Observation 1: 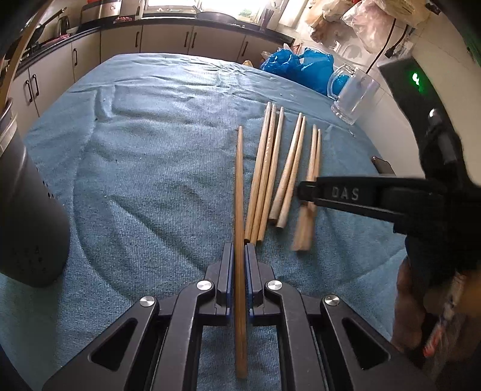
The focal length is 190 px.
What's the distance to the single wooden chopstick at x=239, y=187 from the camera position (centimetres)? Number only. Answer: 15.8
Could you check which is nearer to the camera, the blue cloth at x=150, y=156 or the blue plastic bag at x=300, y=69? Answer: blue cloth
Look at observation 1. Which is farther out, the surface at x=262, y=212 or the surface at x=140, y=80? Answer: surface at x=140, y=80
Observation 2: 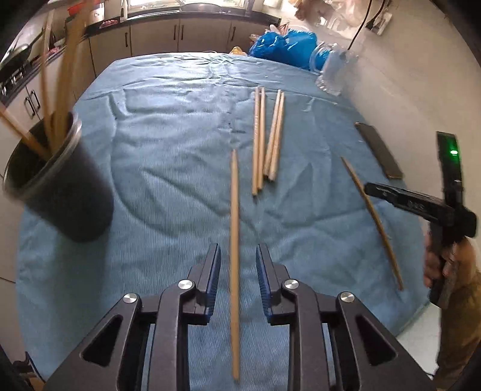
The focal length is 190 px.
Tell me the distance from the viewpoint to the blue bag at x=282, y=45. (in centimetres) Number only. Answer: 53.5
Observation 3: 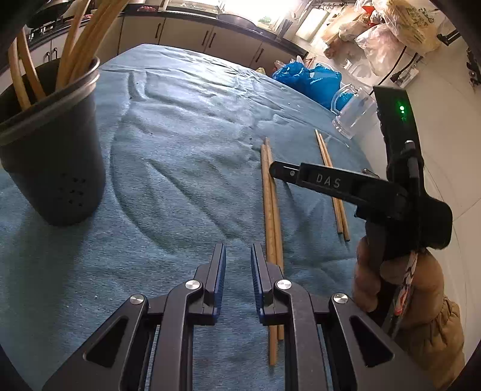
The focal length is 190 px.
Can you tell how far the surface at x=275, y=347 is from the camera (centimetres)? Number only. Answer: 11.0
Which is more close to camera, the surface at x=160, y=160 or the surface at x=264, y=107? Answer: surface at x=160, y=160
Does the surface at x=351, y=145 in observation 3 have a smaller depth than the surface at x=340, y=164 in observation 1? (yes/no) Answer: No.
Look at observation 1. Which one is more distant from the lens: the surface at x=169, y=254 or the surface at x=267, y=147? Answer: surface at x=267, y=147
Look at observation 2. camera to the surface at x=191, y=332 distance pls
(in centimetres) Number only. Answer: 12.1
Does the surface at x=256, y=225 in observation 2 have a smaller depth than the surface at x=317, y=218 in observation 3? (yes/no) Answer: Yes.
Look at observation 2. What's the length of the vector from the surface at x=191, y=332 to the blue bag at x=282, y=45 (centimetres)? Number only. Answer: 87.5
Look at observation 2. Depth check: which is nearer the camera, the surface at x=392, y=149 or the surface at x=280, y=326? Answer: surface at x=280, y=326
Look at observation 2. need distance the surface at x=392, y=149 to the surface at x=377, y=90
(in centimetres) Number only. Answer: 21.4
